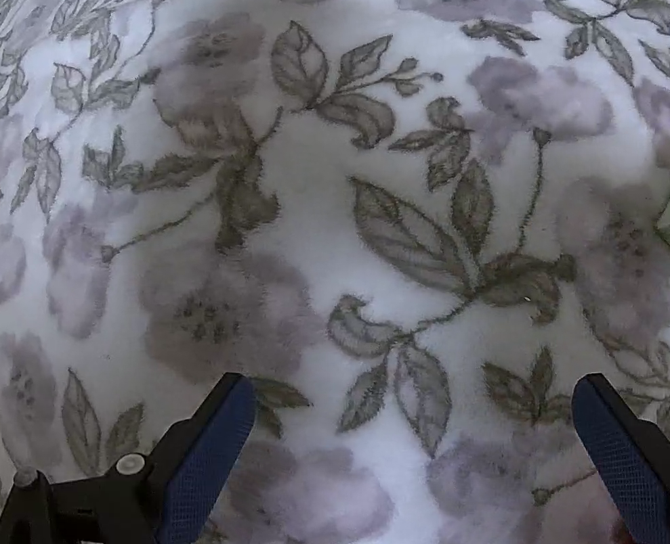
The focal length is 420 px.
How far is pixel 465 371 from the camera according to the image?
143 mm

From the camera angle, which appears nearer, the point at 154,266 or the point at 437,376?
the point at 437,376

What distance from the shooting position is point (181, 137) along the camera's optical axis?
0.569 ft

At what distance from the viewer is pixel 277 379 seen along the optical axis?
0.497 feet

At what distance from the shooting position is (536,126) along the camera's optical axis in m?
0.155

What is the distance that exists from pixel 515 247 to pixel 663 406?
99 mm

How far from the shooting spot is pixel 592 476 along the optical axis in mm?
129

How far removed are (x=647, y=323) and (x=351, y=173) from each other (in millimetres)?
139

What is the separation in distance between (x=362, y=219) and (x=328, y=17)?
0.107 m

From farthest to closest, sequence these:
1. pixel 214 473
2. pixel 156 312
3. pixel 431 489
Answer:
pixel 156 312 > pixel 431 489 > pixel 214 473

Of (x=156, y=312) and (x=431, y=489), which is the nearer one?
(x=431, y=489)

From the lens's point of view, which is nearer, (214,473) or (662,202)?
(214,473)

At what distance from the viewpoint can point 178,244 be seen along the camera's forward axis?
165 mm

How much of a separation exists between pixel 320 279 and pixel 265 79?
95 mm

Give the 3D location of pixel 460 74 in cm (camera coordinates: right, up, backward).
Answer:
(5.3, 8.8, -16.4)

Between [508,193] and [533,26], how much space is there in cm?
9.8

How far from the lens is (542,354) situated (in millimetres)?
141

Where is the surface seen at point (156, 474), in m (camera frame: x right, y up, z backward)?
(-0.039, -0.041, -0.073)

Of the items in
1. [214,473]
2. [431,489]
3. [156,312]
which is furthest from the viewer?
[156,312]

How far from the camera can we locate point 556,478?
0.132 metres

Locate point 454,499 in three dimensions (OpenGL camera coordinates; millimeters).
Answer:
(42, -87, -136)

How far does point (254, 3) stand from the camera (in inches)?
7.09

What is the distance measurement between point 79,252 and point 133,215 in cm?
3.5
